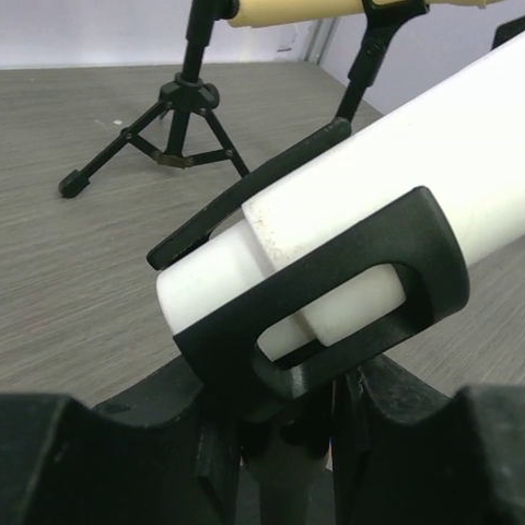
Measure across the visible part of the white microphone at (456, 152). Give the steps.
True size ~ 3.0 cm
Opposite edges: (423, 94), (508, 243)
Size in pixels = sqrt((508 - 423)**2 + (243 - 94)**2) = 172 px
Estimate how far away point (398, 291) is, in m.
0.078
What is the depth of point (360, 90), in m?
0.388
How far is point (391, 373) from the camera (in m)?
0.093
